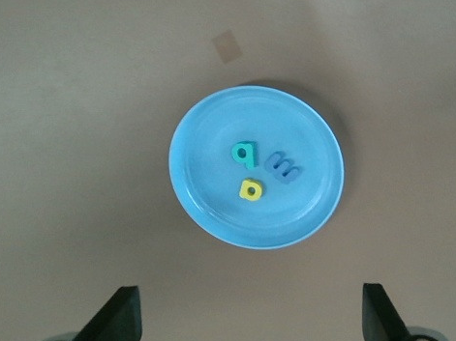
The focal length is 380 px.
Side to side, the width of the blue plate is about 20 centimetres.
